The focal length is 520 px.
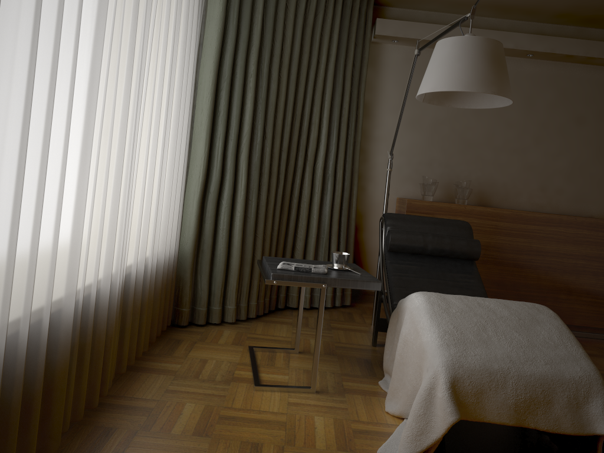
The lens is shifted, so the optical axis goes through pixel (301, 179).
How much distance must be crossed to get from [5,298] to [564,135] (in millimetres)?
4310

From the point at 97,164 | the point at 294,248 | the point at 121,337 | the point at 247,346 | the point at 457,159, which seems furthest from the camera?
the point at 457,159

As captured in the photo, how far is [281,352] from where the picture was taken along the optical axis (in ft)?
9.35

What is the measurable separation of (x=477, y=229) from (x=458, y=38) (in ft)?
6.33

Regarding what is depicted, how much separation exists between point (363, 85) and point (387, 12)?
73 centimetres

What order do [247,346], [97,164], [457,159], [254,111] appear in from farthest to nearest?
[457,159] → [254,111] → [247,346] → [97,164]

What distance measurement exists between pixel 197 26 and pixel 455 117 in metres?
2.34

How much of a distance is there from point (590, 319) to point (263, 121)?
112 inches

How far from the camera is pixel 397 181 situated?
4.35 metres

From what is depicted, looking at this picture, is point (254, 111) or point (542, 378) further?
point (254, 111)

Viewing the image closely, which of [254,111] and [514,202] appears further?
[514,202]

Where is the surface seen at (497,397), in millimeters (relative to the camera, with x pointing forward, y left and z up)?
(1787, -671, -746)

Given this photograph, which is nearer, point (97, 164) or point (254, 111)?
point (97, 164)

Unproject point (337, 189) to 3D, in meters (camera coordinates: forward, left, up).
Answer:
(3.97, -0.27, -0.08)

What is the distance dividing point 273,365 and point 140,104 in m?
1.44

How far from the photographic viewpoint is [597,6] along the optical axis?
3880 millimetres

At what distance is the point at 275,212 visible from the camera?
3.58 metres

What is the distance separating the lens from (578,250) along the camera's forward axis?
391 cm

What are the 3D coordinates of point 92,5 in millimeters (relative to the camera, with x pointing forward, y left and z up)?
(1590, 638, 531)

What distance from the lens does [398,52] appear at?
4360mm

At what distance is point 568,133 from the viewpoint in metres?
4.35

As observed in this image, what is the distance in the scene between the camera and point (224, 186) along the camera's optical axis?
3226 millimetres

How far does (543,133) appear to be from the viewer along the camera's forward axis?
436 centimetres
